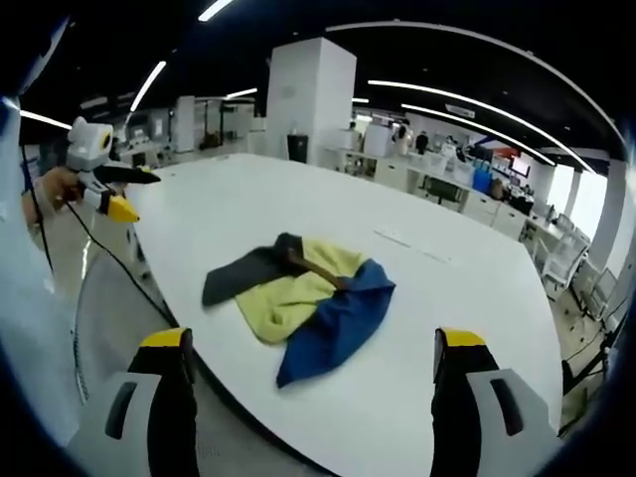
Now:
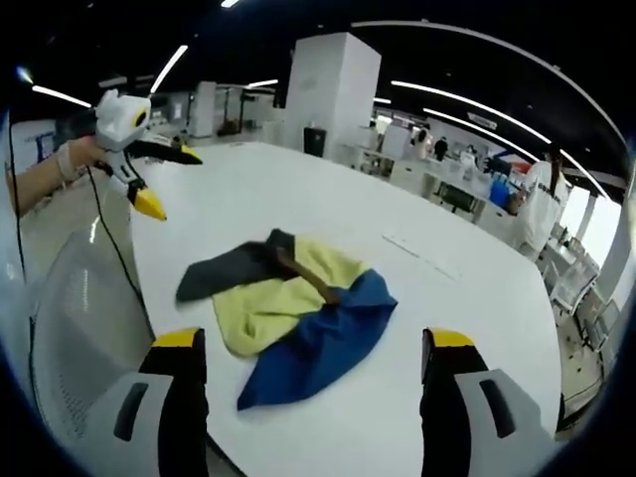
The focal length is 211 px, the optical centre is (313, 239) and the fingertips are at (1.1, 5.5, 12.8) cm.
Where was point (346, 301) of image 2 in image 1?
[352, 286]
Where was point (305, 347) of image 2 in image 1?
[326, 327]
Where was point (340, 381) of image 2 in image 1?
[358, 351]
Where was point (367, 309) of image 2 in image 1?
[371, 291]
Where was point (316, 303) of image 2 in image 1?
[328, 291]
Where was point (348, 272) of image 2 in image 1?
[351, 263]
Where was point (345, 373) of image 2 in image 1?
[361, 344]
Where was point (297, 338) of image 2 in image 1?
[318, 321]
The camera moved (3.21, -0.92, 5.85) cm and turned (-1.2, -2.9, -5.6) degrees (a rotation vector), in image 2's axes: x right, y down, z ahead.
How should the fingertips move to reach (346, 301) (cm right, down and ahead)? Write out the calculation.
In image 1: (352, 286)
Lens distortion: small
Without the rotation = (352, 286) rotated by (1.2, 2.9, 5.6) degrees = (358, 286)
Disparity in y = 286 - 301 = -15 px
Pixels from centre = 286 - 239 = 47 px
Depth = (focal length × move down - pixels from centre × move ahead) / disparity = (211 × (-0.92) - 47 × 5.85) / (-15) = (-194.12 - 274.95) / (-15) = -469.07 / (-15) = 31.3 cm
Right of the camera ≈ 5.0 cm
Down from the camera ≈ 9.6 cm
From the fingertips = (right, down, depth) - fingertips = (5.0, 9.6, 31.3) - (1.1, 5.5, 12.8) = (3.9, 4.1, 18.5) cm
Is that point where the fingertips would close? no
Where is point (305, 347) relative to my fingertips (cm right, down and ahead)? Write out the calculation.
In image 1: (326, 327)
Lens distortion: too large to triangulate
Depth by eye ≈ 25.2 cm
Right of the camera ≈ -1.1 cm
Down from the camera ≈ 14.3 cm
From the fingertips = (right, down, depth) - fingertips = (-1.1, 14.3, 25.2) - (1.1, 5.5, 12.8) = (-2.2, 8.8, 12.4) cm
Is that point where the fingertips would close? no
